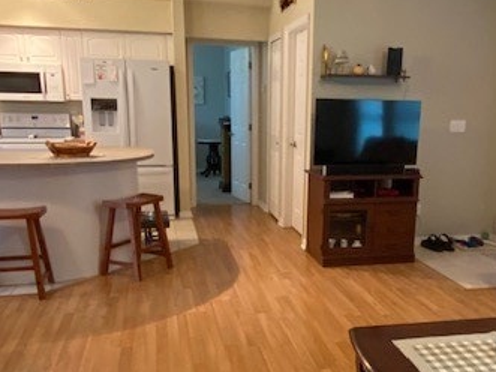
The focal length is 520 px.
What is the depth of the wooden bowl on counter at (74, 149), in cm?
393.0
